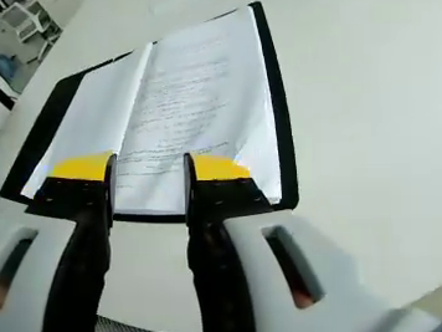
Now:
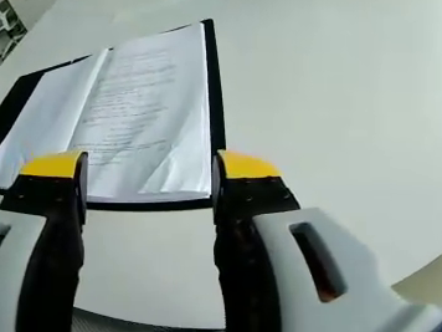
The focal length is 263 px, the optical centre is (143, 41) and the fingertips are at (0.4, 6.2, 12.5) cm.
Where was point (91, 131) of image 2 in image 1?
[143, 136]
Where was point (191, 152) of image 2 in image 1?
[258, 153]
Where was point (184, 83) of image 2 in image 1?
[240, 76]
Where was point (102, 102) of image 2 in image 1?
[152, 103]
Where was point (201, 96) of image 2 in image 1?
[261, 89]
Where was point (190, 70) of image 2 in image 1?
[245, 60]
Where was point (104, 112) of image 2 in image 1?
[156, 114]
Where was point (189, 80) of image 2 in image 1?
[245, 71]
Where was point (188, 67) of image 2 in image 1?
[242, 57]
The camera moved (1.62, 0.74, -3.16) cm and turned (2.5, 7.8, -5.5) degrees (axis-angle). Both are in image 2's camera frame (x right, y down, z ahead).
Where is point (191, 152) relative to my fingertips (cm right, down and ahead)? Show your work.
In image 1: (258, 153)
Lens distortion: too large to triangulate
Depth by eye ≈ 23.8 cm
Right of the camera ≈ 4.8 cm
Down from the camera ≈ 10.8 cm
From the fingertips = (right, down, depth) - fingertips = (4.8, 10.8, 23.8) - (0.4, 6.2, 12.5) = (4.4, 4.6, 11.3) cm
Between the fingers? no
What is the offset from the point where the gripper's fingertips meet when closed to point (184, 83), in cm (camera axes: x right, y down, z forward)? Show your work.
In image 1: (240, 76)
Lens distortion: too large to triangulate
Depth by eye ≈ 33.3 cm
Right of the camera ≈ 5.3 cm
Down from the camera ≈ 5.5 cm
From the fingertips = (right, down, depth) - fingertips = (5.3, 5.5, 33.3) - (0.4, 6.2, 12.5) = (4.9, -0.7, 20.8) cm
Between the fingers? no
